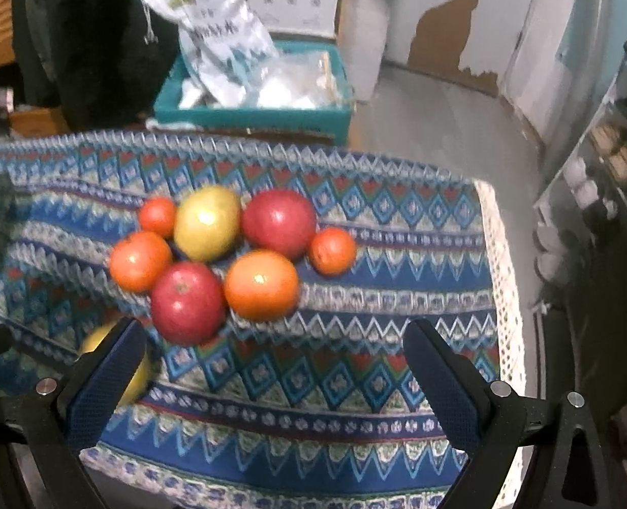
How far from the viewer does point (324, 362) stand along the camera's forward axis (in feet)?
0.91

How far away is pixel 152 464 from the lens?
0.18 metres

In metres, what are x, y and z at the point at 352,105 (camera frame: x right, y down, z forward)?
(0.072, -0.253, 0.495)

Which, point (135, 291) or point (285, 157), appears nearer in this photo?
point (135, 291)

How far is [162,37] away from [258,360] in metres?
0.62

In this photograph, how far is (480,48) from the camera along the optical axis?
1.19 metres

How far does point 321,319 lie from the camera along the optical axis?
0.979ft

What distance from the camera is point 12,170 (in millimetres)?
331

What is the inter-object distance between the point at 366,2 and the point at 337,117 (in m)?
0.65

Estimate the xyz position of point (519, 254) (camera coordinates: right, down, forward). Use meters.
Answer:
(0.660, 0.011, 0.844)

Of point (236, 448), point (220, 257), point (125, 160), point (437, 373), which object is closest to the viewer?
point (437, 373)

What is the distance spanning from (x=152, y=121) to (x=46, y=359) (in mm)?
453

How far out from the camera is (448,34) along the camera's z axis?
116.9 centimetres

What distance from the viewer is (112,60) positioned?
0.51 meters

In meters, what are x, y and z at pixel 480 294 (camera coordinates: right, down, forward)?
(0.184, 0.046, 0.308)

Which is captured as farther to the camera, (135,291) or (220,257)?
(220,257)

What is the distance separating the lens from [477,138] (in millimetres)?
1126

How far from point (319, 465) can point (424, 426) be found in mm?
99

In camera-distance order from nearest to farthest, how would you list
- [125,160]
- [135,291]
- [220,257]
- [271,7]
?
[135,291] < [220,257] < [125,160] < [271,7]

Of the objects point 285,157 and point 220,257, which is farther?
point 285,157

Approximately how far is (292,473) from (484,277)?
276 millimetres

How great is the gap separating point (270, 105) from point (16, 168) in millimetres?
473

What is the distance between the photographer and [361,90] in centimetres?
107.5
